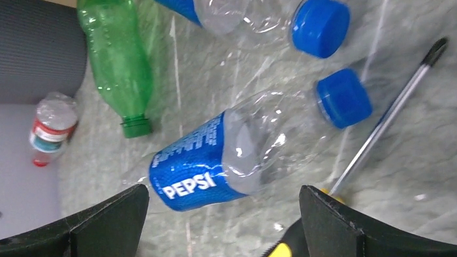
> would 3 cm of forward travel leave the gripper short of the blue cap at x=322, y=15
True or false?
true
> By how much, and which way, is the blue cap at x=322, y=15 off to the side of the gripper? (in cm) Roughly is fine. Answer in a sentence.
Relative to the jaws, the side-to-side position of the blue cap at x=322, y=15 is 5 cm right.
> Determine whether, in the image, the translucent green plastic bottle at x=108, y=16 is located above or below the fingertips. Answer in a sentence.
In the image, the translucent green plastic bottle at x=108, y=16 is above the fingertips.
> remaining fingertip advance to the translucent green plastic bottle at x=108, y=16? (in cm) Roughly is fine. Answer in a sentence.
Moving straight along its axis, the tool tip reaches the level of the translucent green plastic bottle after 21 cm.
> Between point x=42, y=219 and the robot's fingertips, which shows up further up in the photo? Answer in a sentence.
The robot's fingertips are further up in the photo.
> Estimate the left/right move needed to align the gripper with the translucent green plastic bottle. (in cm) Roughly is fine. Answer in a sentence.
To line the gripper up with the translucent green plastic bottle, it needs to move 13 cm left.
